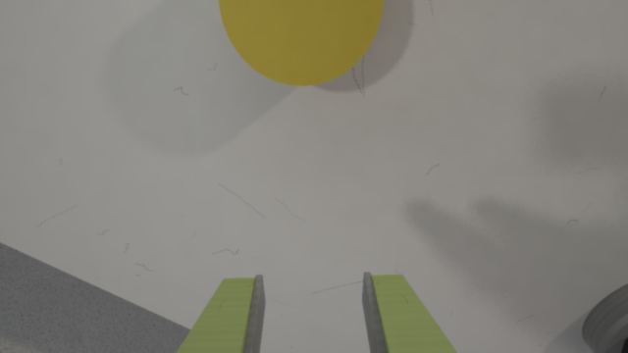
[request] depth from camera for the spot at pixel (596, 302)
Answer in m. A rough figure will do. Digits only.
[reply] 0.27
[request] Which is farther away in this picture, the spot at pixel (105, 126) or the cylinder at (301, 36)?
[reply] spot at pixel (105, 126)
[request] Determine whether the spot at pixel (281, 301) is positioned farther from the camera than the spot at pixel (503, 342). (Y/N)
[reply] N
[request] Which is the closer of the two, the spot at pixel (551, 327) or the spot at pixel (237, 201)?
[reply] spot at pixel (237, 201)
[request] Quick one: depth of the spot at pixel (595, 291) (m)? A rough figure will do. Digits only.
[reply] 0.27
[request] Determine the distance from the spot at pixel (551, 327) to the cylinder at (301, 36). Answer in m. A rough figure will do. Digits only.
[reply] 0.29
